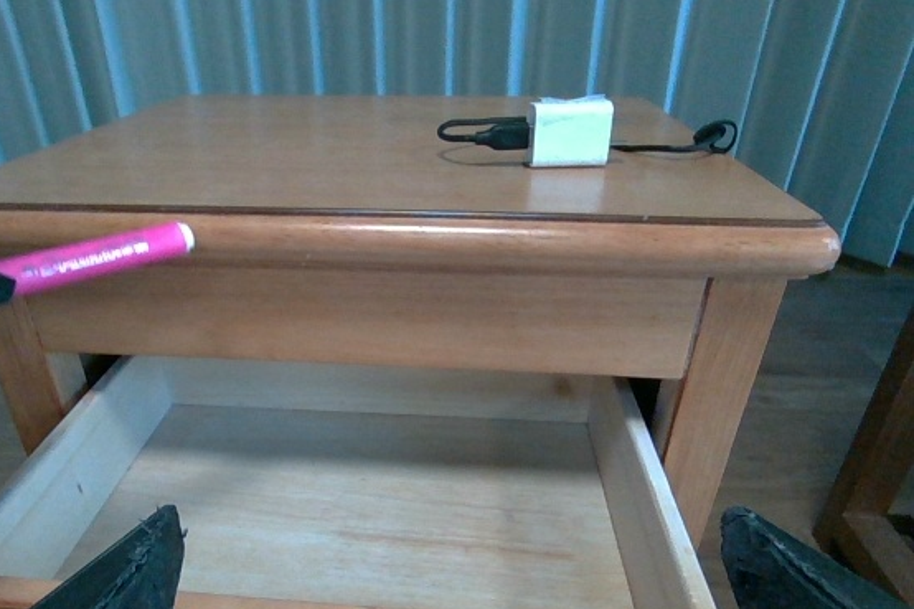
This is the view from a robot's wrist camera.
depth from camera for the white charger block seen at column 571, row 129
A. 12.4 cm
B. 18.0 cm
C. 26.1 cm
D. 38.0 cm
D
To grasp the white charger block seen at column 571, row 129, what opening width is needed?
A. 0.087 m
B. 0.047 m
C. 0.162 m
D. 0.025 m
B
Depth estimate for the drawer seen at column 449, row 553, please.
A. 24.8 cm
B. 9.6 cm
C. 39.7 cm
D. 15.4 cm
C
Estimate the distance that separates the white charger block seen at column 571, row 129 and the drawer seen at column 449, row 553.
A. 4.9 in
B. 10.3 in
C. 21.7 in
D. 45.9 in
B
